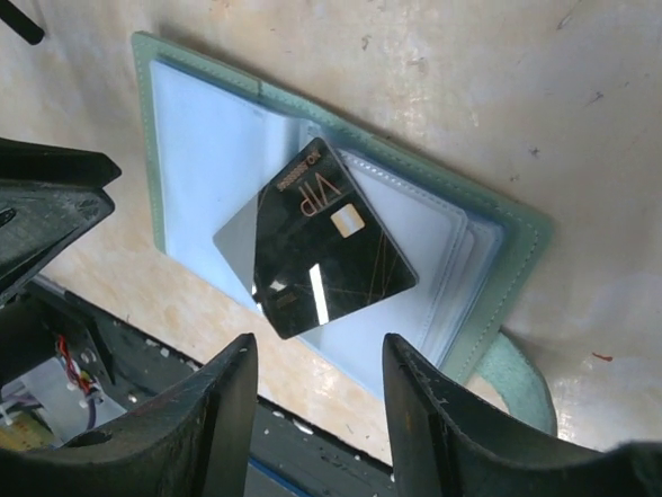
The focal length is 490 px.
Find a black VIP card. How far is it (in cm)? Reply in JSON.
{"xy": [331, 267], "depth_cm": 17.3}
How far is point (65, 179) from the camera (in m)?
0.215
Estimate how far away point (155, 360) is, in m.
0.354
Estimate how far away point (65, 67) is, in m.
0.238
